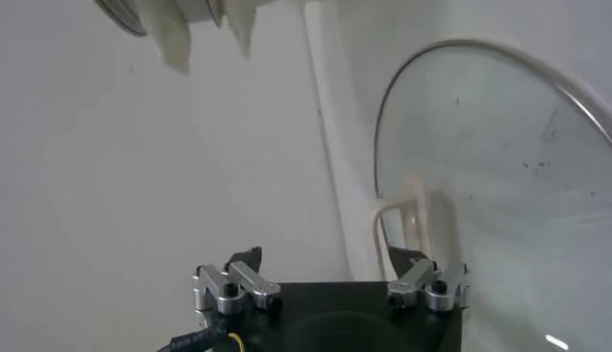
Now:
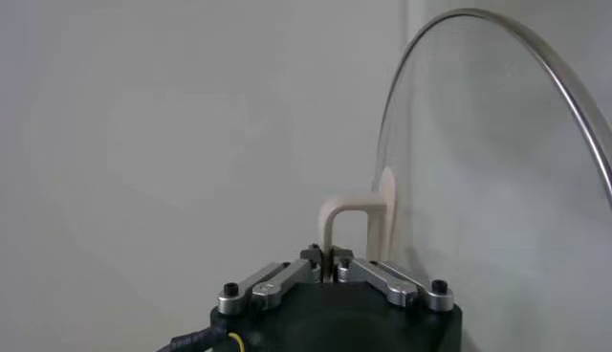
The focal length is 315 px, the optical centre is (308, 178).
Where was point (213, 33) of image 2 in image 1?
[128, 96]
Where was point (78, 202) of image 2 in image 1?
out of view
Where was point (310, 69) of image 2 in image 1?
[229, 120]
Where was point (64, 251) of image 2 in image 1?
out of view
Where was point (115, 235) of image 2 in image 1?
[39, 317]
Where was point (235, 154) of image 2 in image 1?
[165, 210]
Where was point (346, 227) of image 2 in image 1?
[287, 264]
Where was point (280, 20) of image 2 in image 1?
[194, 78]
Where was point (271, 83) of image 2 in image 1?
[192, 137]
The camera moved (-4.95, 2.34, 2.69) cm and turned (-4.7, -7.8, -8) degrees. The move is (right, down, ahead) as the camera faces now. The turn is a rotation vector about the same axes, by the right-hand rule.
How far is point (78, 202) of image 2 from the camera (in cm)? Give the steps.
Match in image 1: out of view, so can't triangulate
Estimated depth ~ 60.8 cm
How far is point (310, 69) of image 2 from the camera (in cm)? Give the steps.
Match in image 1: (229, 120)
Lens distortion: small
Without the rotation = (229, 120) rotated by (4.7, 7.8, 8) degrees = (283, 87)
Disparity in x = 283 - 310 = -27 px
Pixels from centre = 283 - 308 = -25 px
Depth = (focal length * move right - pixels from centre * move ahead) / disparity = (315 * (-4.95) - (-25) * 2.69) / (-27) = (-1559.25 - (-67.25)) / (-27) = -1492 / (-27) = 55.3 cm
